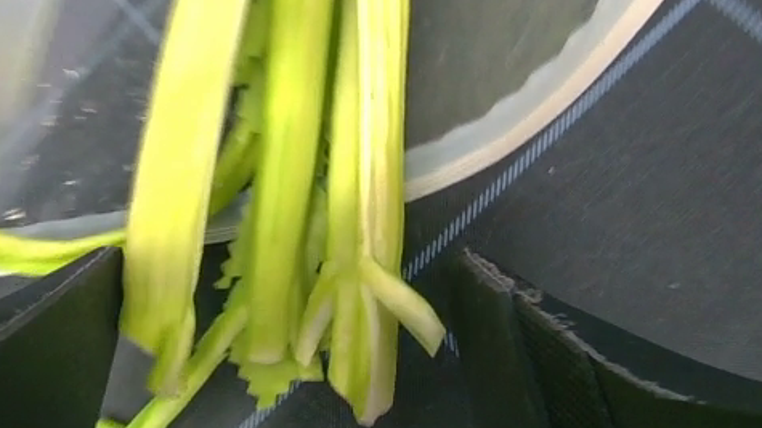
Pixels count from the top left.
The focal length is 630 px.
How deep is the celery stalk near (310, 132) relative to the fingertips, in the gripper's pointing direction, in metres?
approx. 0.022 metres
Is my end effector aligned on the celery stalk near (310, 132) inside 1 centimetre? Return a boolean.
false
